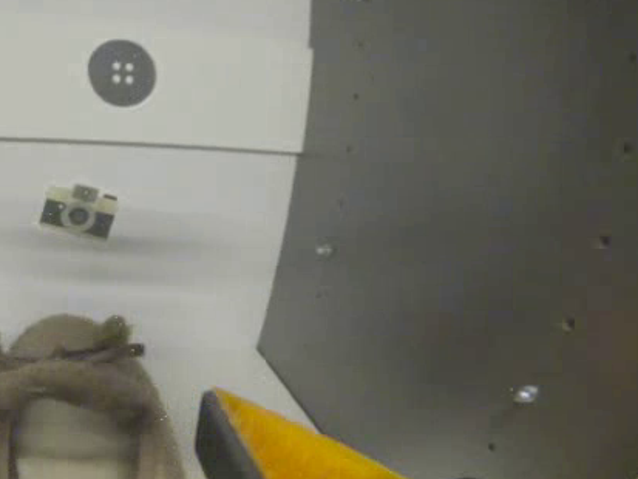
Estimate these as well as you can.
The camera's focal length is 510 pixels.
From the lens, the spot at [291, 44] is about 0.290 meters away.
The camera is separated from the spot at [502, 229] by 0.180 meters.
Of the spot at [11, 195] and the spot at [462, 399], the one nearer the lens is the spot at [462, 399].
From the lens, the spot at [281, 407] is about 0.303 meters away.
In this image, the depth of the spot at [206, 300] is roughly 0.322 meters.
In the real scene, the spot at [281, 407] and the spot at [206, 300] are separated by 0.094 meters, point to point.
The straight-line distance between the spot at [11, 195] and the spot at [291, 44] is 0.196 meters.
